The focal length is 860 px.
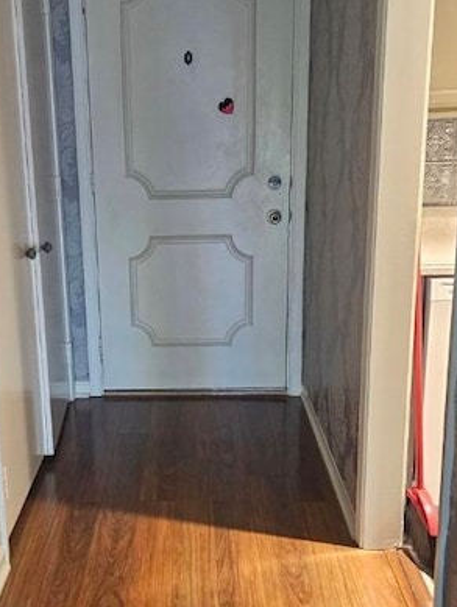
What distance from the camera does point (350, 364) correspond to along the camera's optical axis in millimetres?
2812

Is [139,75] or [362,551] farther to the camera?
[139,75]

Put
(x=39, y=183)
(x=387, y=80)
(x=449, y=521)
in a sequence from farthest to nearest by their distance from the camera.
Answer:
1. (x=39, y=183)
2. (x=387, y=80)
3. (x=449, y=521)

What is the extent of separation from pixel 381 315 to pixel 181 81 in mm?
1781

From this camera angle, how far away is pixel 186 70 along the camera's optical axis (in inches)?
149

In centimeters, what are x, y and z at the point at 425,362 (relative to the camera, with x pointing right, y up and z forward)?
(62, -19, 277)

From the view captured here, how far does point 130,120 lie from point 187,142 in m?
0.27

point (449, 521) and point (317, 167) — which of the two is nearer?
point (449, 521)

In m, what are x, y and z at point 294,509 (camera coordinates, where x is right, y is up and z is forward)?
(0.22, -0.70, 2.91)

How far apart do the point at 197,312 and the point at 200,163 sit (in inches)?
26.8

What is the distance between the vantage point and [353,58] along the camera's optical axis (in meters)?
2.80

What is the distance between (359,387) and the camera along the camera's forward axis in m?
2.62

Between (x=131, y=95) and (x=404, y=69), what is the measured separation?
1.75 metres

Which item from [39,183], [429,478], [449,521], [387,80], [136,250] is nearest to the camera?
[449,521]

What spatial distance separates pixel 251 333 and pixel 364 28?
1745 mm

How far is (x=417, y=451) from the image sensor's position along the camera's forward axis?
2.74 m

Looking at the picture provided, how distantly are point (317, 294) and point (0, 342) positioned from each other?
148 centimetres

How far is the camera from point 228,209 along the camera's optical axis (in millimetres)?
3924

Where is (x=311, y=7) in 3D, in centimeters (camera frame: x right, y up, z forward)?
(34, 122, 372)

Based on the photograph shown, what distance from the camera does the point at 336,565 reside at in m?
2.54

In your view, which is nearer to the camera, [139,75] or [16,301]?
[16,301]

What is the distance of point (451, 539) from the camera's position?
1673 millimetres

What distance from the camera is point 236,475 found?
3.18 meters
